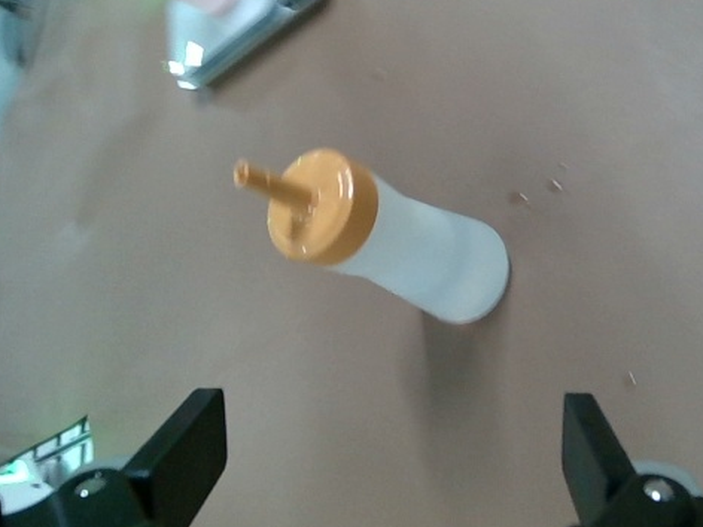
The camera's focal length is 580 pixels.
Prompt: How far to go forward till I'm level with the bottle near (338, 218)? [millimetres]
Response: 90 mm.

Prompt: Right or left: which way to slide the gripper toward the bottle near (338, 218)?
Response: Left.

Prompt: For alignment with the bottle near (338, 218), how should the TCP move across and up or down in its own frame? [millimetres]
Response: 31 mm left, then 40 mm up.

